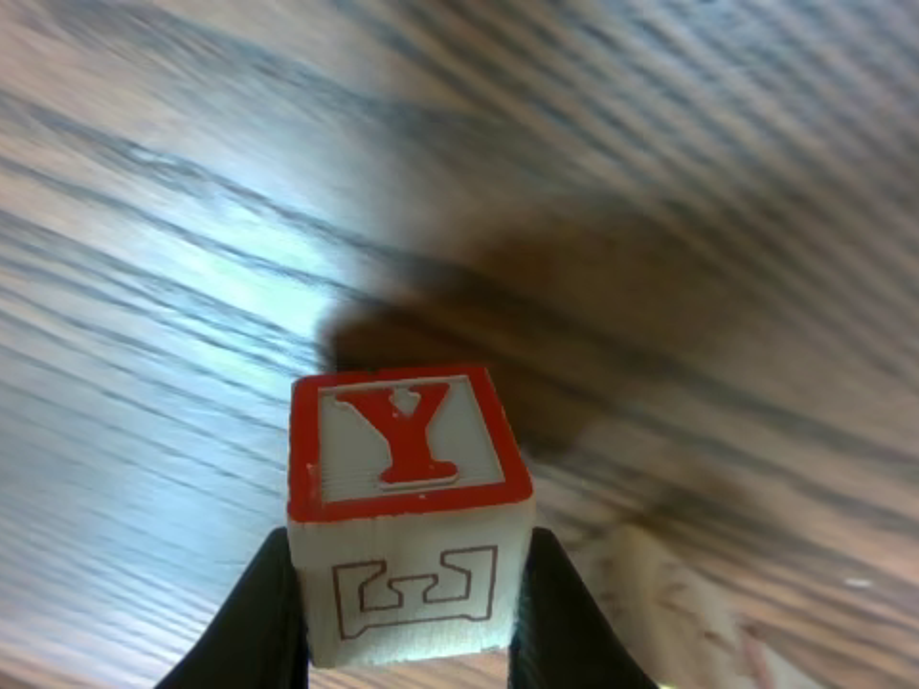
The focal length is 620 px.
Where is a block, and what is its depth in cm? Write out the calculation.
Pixel: (408, 477)
Opposite edges: (288, 523), (532, 506)
Span in the image = sqrt((532 - 288)^2 + (523 - 506)^2) = 245 px
True span ≈ 3.1 cm
Distance from the camera = focal length * true span / span in the image = 620 * 3.1 / 245 = 7.8 cm
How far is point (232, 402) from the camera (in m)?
0.108
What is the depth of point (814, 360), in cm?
9.0
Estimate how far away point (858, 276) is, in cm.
8.3
